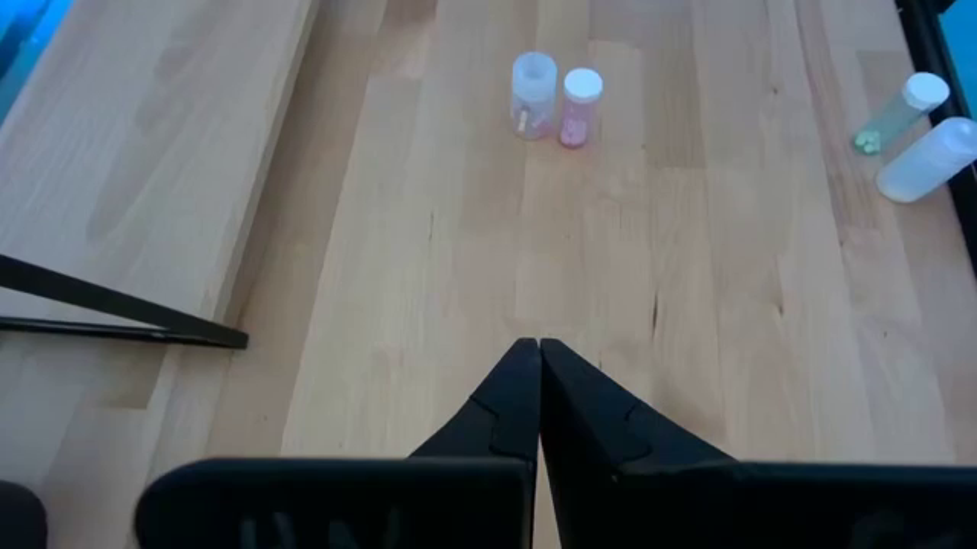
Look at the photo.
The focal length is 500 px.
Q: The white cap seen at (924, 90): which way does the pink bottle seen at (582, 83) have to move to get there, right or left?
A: right
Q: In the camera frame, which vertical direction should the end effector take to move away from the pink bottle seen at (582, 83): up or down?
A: down
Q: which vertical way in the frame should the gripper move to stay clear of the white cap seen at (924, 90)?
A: down
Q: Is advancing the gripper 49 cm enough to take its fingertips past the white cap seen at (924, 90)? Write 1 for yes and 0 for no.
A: 1
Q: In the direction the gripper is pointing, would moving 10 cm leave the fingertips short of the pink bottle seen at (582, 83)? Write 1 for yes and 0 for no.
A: 1
